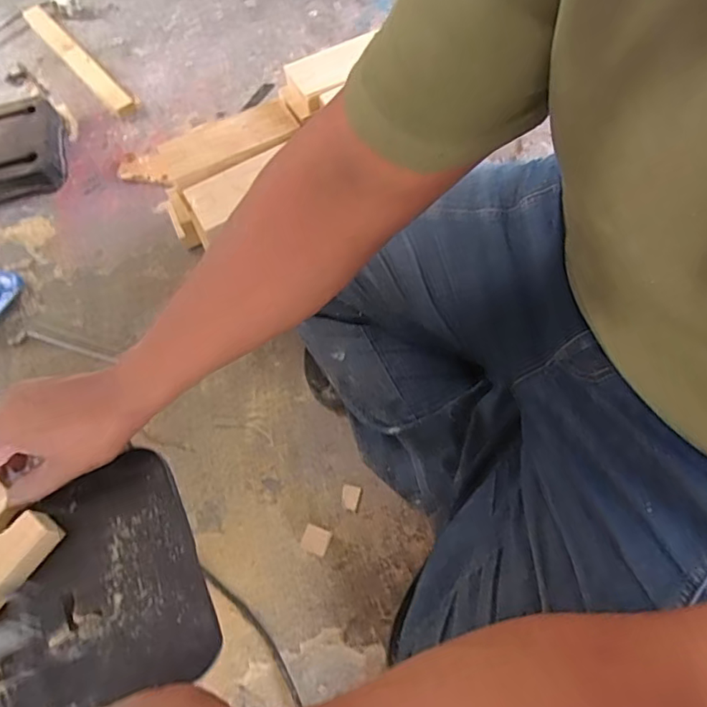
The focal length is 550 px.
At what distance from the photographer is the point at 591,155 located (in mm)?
259

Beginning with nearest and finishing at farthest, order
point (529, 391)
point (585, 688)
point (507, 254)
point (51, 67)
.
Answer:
1. point (585, 688)
2. point (529, 391)
3. point (507, 254)
4. point (51, 67)

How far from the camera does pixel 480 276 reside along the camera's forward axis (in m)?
0.500

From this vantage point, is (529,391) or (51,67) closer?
(529,391)

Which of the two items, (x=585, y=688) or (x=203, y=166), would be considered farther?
(x=203, y=166)

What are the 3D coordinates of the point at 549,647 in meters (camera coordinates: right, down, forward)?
(0.101, 0.151, 0.285)

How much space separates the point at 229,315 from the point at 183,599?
8.84 inches

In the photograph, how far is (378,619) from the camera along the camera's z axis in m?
0.577

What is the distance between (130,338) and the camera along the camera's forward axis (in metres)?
0.724

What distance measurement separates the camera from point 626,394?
36.9 cm

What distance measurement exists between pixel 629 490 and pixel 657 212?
0.201 meters

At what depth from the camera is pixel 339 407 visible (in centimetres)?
66.7

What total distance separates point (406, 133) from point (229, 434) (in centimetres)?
47.4

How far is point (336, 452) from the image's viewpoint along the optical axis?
0.652m

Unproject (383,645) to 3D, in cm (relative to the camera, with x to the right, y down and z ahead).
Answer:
(3.1, 29.5, 56.4)

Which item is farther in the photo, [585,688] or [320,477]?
[320,477]

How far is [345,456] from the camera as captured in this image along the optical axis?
649mm

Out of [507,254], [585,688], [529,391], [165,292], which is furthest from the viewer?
[165,292]

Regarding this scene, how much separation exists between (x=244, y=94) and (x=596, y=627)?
911mm

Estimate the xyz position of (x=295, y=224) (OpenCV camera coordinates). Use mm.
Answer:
(-39, -85, 360)

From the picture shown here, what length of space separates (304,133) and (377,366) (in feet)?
0.920

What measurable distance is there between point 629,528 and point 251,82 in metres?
0.881

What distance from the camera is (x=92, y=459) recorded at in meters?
0.431
